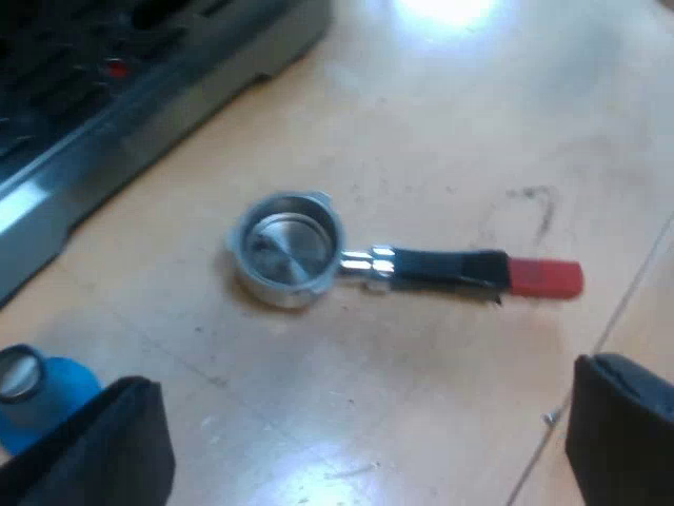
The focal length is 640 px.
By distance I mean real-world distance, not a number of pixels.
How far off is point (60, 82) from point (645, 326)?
1.213 ft

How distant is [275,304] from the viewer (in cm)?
36.4

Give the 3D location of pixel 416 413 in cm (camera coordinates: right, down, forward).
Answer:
(3.9, 8.0, 35.5)

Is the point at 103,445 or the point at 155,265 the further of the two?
the point at 155,265

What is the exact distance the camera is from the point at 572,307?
40.4 cm

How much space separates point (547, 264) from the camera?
388 millimetres

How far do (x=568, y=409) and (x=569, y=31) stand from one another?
1.019ft

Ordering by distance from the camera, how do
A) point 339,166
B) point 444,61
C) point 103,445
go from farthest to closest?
point 444,61, point 339,166, point 103,445

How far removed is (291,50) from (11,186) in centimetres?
20.3

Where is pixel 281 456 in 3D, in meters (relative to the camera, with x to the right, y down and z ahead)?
(-0.033, 0.097, 0.331)

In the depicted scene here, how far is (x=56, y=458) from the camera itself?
3.41 inches

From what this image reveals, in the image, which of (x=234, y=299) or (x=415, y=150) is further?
(x=415, y=150)

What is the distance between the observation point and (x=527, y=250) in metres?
0.416

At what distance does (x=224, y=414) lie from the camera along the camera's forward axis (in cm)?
33.5

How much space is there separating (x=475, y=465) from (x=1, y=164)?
0.937 feet

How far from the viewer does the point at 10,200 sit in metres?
0.303

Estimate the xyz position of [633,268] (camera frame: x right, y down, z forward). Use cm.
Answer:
(19.0, -0.1, 42.5)

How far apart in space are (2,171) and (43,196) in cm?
2.2

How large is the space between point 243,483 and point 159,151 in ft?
0.629

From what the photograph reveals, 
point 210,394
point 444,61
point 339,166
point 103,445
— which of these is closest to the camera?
point 103,445

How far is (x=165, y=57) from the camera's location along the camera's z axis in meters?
0.355

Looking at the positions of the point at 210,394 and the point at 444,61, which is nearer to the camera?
the point at 210,394

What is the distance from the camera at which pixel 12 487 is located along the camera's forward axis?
80 mm
